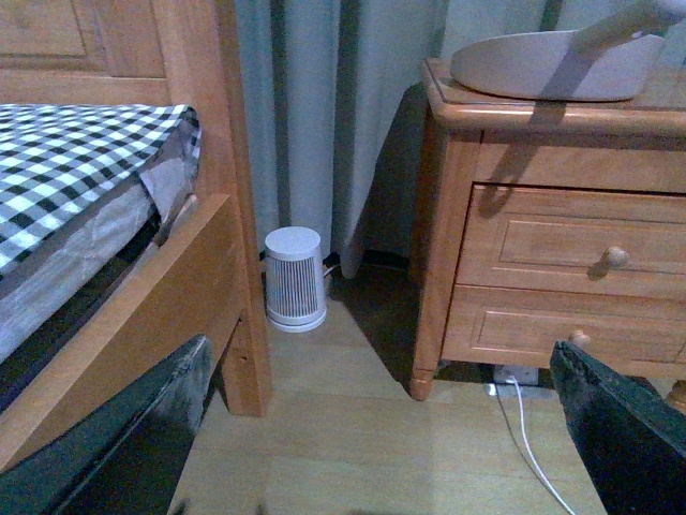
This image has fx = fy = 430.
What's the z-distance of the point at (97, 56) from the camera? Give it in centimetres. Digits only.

39.0

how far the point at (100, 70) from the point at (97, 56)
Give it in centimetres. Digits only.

1.2

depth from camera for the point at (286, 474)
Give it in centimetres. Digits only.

61.7

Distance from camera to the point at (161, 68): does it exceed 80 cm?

no

